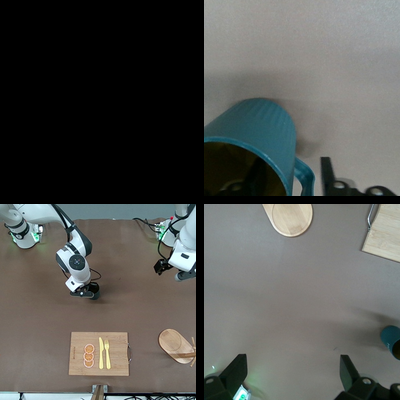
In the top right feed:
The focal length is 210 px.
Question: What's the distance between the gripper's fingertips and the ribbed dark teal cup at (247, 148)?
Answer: About 61 mm

